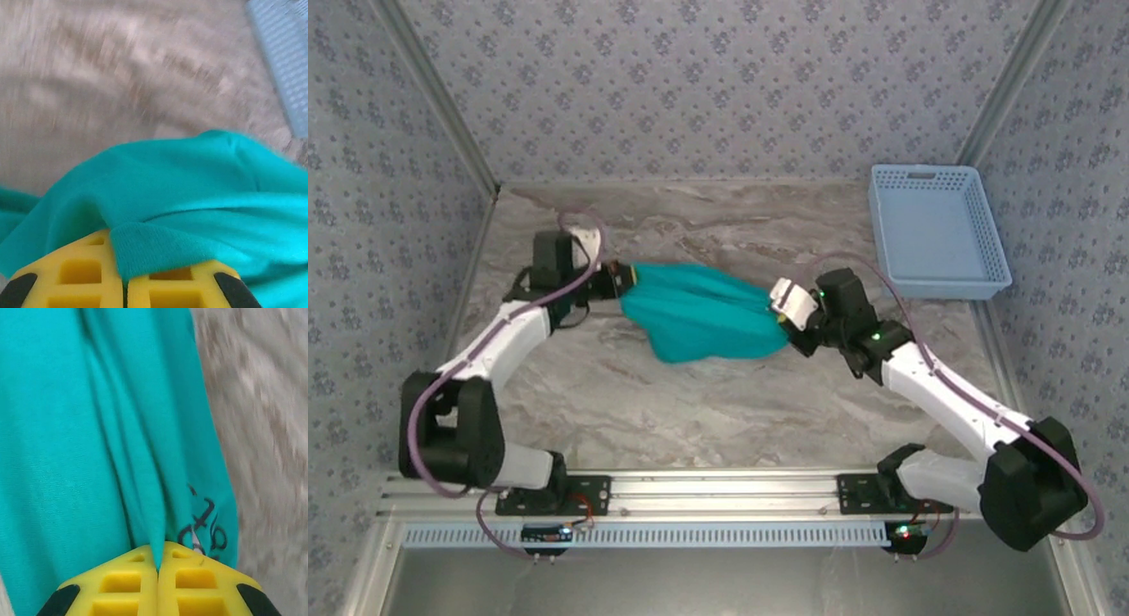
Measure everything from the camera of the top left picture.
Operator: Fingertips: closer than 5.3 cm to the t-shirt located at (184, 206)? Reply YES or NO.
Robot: YES
